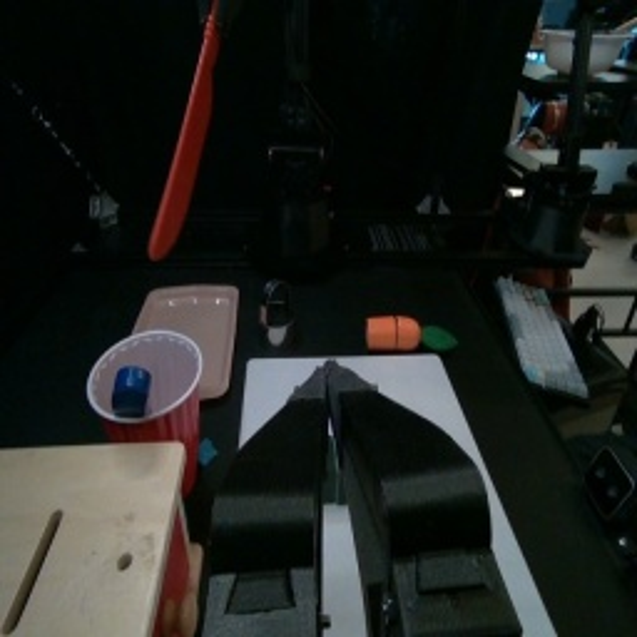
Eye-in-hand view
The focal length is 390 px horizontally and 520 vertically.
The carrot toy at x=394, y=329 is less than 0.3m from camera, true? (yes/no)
No.
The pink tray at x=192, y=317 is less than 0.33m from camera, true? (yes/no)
No.
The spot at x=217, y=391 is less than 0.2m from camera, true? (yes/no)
No.
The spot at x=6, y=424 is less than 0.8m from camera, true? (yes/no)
Yes.
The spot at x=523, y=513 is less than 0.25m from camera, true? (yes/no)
No.
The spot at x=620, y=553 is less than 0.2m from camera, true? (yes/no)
No.
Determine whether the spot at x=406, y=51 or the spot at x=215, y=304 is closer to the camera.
spot at x=215, y=304
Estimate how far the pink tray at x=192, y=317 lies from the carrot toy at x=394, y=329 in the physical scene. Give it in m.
0.33
